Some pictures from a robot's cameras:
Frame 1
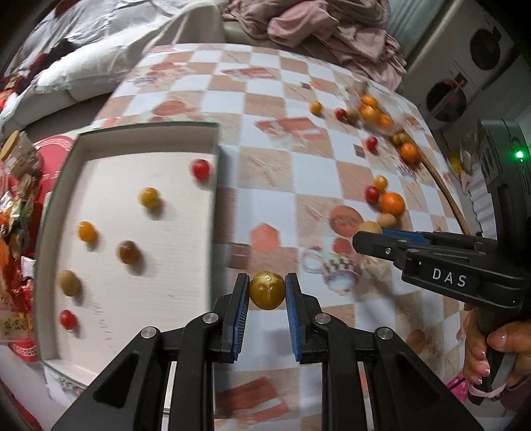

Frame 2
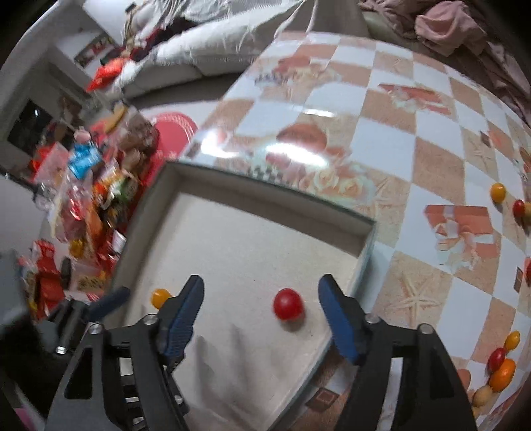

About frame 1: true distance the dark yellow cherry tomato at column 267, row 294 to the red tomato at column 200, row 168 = 150 millimeters.
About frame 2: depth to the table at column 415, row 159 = 147 millimeters.
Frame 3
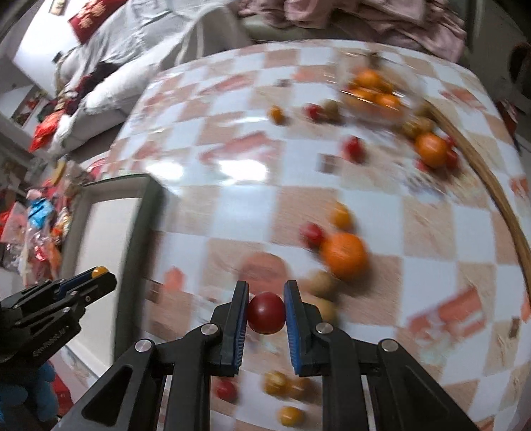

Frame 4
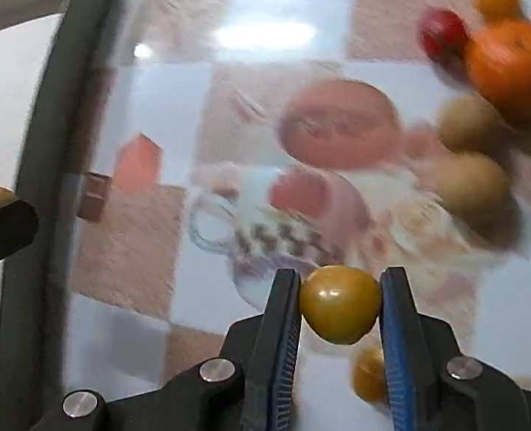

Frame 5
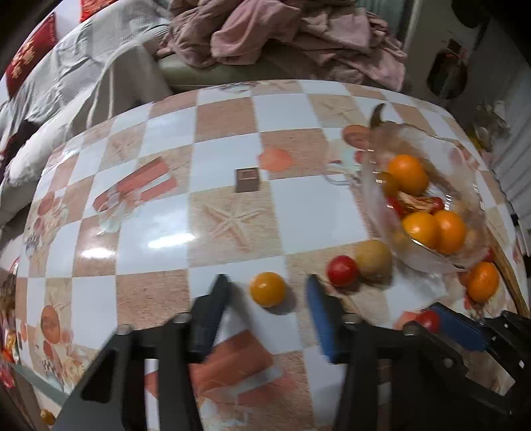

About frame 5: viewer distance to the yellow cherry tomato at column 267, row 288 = 109 millimeters.
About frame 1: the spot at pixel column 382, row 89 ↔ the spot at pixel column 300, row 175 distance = 460 millimeters.
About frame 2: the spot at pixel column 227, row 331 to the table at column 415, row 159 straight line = 235 millimeters.
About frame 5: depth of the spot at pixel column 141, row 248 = 136 millimeters.
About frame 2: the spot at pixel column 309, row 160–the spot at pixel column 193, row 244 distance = 137 millimeters.
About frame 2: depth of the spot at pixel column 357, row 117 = 179 millimeters.
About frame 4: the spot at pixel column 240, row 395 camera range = 78 millimeters.
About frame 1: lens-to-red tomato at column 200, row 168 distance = 199 millimeters.
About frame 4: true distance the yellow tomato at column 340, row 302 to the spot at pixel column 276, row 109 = 116 millimeters.
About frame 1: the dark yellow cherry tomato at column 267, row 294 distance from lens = 110 millimeters.
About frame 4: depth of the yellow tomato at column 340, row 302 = 109 millimeters.
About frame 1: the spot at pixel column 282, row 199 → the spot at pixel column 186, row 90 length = 252 millimeters.
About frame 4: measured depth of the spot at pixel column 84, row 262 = 230 millimeters.
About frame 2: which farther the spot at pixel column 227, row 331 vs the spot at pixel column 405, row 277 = The spot at pixel column 227, row 331.
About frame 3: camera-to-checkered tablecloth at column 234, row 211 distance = 233 millimeters.
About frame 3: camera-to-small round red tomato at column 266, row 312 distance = 97 millimeters.
